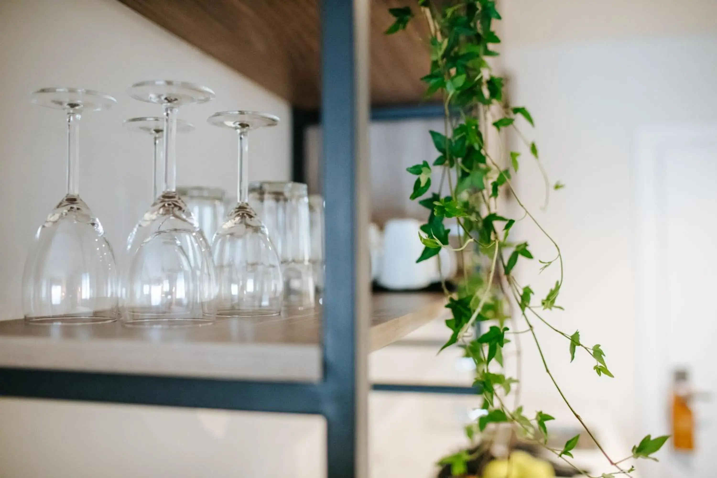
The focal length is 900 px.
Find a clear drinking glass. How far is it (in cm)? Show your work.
Pixel: (169, 235)
Edge pixels: (167, 325), (169, 82)
Size in the image = sqrt((169 - 167)^2 + (325 - 82)^2) = 243 px
True size ≈ 19.4 cm
Depth = focal length * true size / size in the image = 900 * 19.4 / 243 = 71.9 cm
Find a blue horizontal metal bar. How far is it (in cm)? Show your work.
Pixel: (377, 113)
Edge pixels: (294, 119), (443, 110)
Size in the image = sqrt((443 - 294)^2 + (119 - 110)^2) = 149 px
True size ≈ 24.4 cm
Depth = focal length * true size / size in the image = 900 * 24.4 / 149 = 147.4 cm
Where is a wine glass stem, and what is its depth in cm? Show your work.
Pixel: (170, 147)
Edge pixels: (170, 103), (171, 191)
Size in the image = sqrt((171 - 170)^2 + (191 - 103)^2) = 88 px
True size ≈ 7.2 cm
Depth = focal length * true size / size in the image = 900 * 7.2 / 88 = 73.6 cm
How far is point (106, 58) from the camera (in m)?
0.898
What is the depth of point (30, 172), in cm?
79.6
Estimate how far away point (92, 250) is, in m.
0.747
